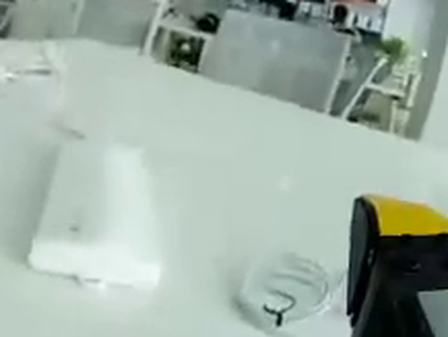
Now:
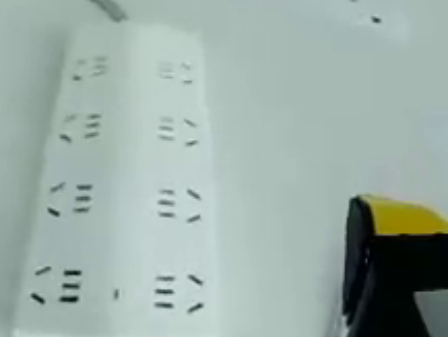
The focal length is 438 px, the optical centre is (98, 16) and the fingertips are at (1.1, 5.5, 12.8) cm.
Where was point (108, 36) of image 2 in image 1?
[90, 151]
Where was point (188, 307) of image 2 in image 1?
[145, 261]
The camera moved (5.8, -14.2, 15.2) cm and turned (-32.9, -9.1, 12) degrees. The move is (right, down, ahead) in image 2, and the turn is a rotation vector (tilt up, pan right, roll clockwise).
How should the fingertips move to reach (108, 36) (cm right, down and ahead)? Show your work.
Match in image 1: (90, 151)
Lens distortion: small
Corrected for the turn = (90, 151) rotated by (32.9, 9.1, -12) degrees = (163, -115)
Shift in y = -115 - 36 = -151 px
Pixels from centre = -115 - 16 = -131 px
Depth = (focal length * move down - pixels from centre * move ahead) / shift = (438 * (-14.2) - (-131) * 15.2) / (-151) = (-6219.6 - (-1991.2)) / (-151) = -4228.4 / (-151) = 28.0 cm
Right of the camera = (x - centre x) * depth / focal length = (108 - 98) * 28.0 / 438 = 0.6 cm
Down from the camera = (y - centre y) * depth / focal length = (36 - 16) * 28.0 / 438 = 1.3 cm
Offset = (right, down, depth) - fingertips = (0.6, 1.3, 28.0) - (1.1, 5.5, 12.8) = (-0.5, -4.2, 15.2) cm
Would the fingertips close on that exact spot? no
